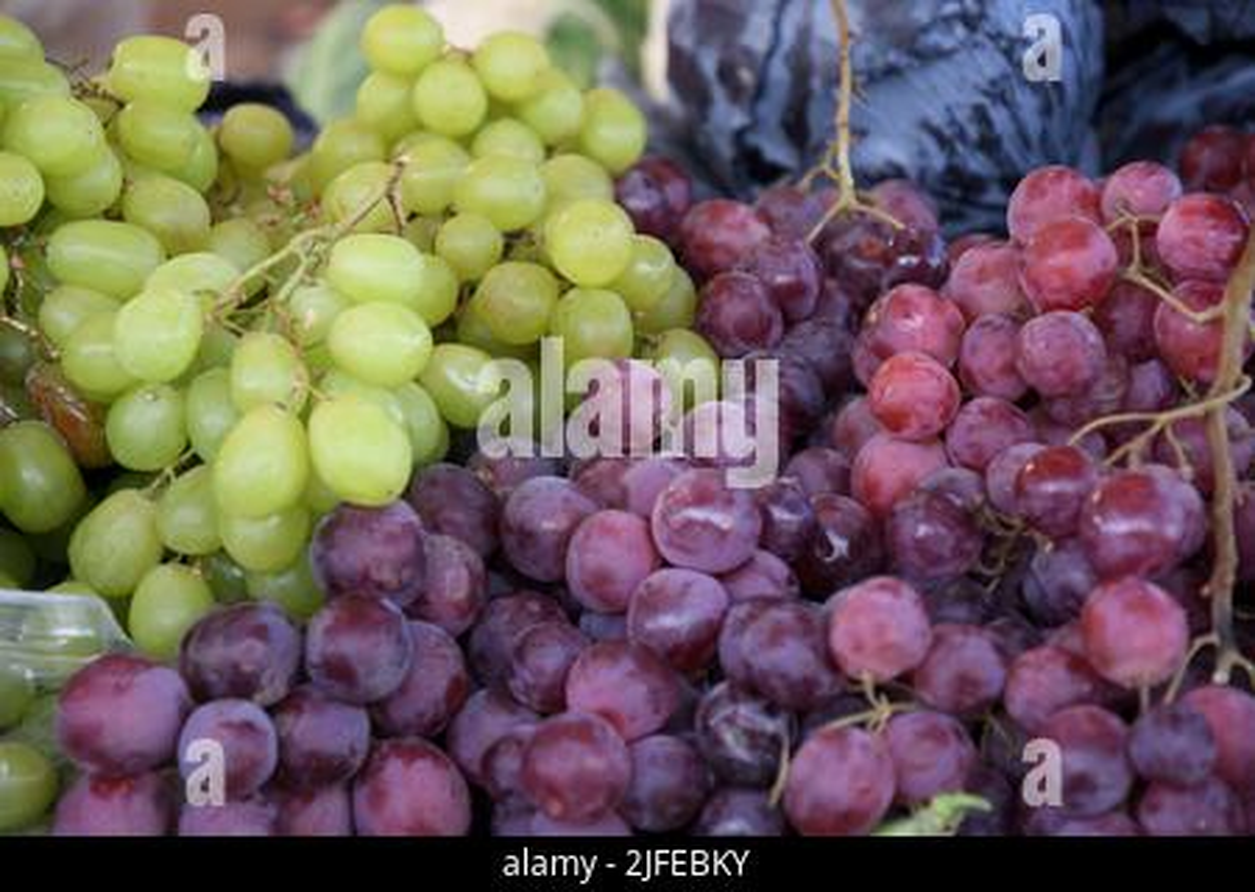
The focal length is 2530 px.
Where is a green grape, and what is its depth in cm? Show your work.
Position in the image: (104, 257)
Opposite edges: (48, 249), (163, 260)
Size in the image = √((163 − 48)² + (260 − 249)²) = 116 px
Actual size ≈ 2.4 cm
Depth = focal length × actual size / size in the image = 2530 × 2.4 / 116 = 52.3 cm
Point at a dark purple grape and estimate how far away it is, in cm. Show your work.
Position in the image: (121, 714)
Opposite edges: (57, 740), (185, 692)
Size in the image = √((185 − 57)² + (740 − 692)²) = 137 px
Actual size ≈ 2.4 cm
Depth = focal length × actual size / size in the image = 2530 × 2.4 / 137 = 44.3 cm
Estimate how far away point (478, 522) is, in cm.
49.6
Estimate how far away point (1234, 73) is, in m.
0.685
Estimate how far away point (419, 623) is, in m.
0.474
